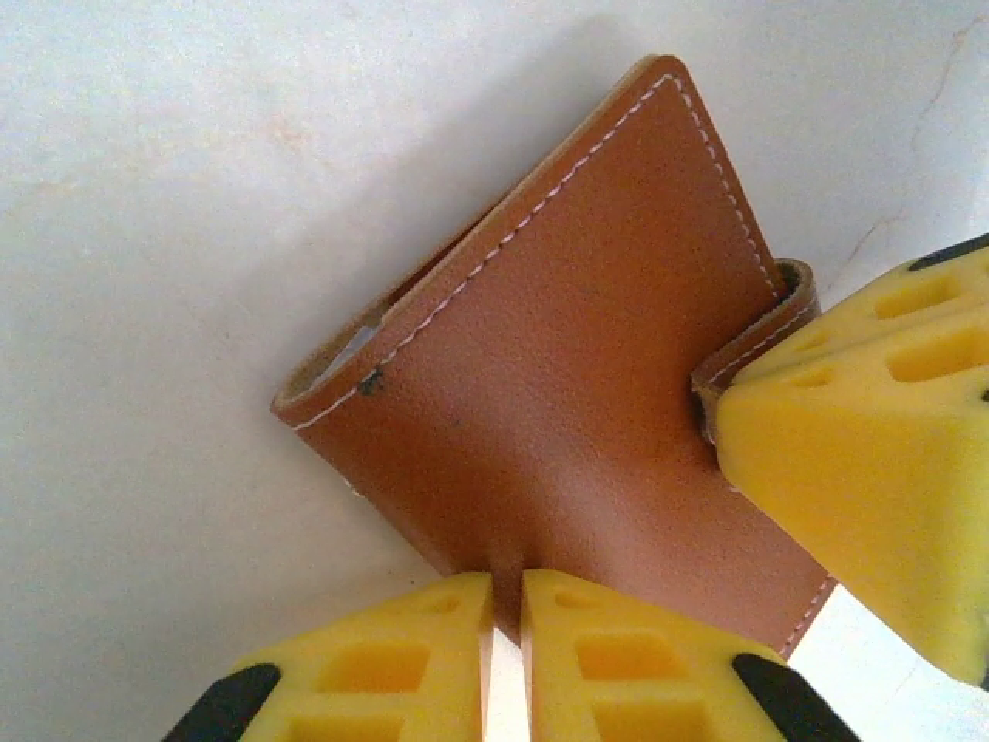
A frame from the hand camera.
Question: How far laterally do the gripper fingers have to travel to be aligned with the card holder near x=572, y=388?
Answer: Roughly 9mm right for the card holder.

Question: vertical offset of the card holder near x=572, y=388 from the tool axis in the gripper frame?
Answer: Go 32mm up.

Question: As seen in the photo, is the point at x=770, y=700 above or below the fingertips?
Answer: The point at x=770, y=700 appears below the fingertips in the photo.

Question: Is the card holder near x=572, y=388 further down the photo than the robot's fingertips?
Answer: No.

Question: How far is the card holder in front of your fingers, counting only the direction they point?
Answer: Around 7mm forward.

